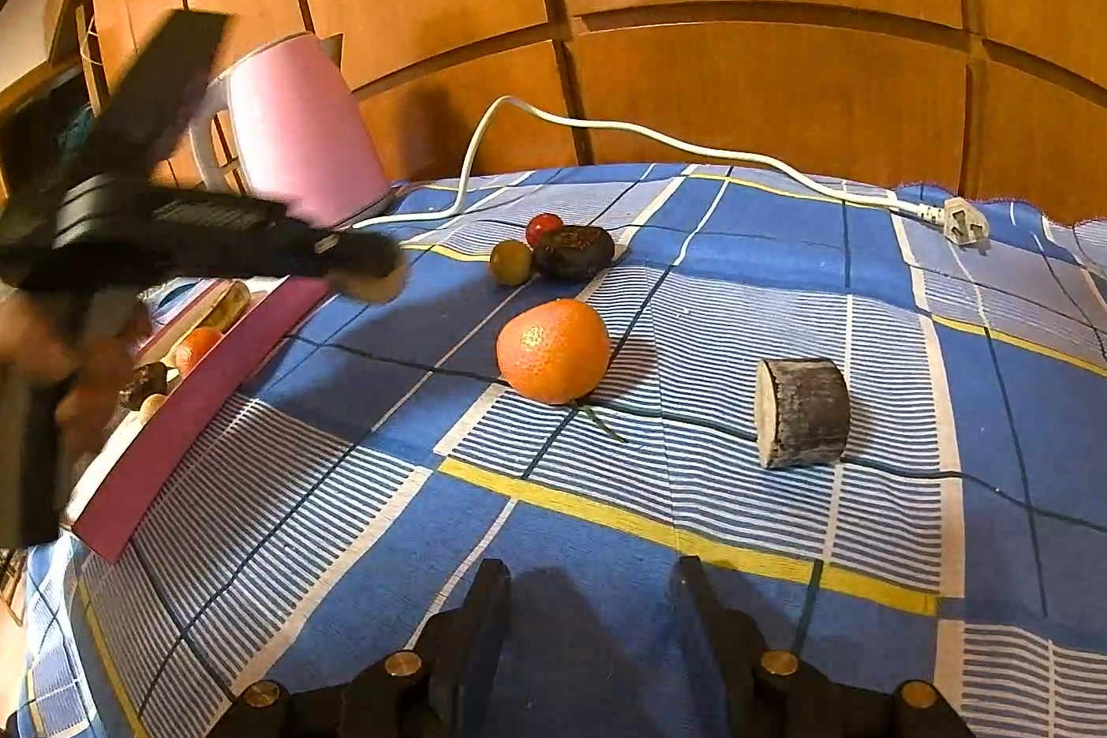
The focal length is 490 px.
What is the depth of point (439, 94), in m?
0.44
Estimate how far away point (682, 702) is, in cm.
9.8
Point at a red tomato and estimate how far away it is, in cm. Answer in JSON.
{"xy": [544, 223], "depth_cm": 27.4}
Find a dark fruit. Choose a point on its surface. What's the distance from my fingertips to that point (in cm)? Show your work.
Where the fingertips would meet: pixel (593, 576), depth ~ 12.9 cm
Dark fruit: pixel (575, 252), depth ~ 24.2 cm
Ahead = object depth - fingertip depth = 24.2 - 12.9 = 11.3 cm
Right of the fingertips ~ -0.8 cm
Down from the fingertips ~ -13.7 cm
Total distance = sqrt(ahead**2 + right**2 + down**2) = sqrt(11.3**2 + (-0.8)**2 + (-13.7)**2) = 17.8 cm
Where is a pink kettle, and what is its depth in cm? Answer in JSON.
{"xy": [304, 141], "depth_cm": 34.7}
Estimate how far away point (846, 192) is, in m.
0.31
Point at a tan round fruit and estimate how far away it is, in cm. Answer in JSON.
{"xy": [510, 259], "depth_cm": 25.1}
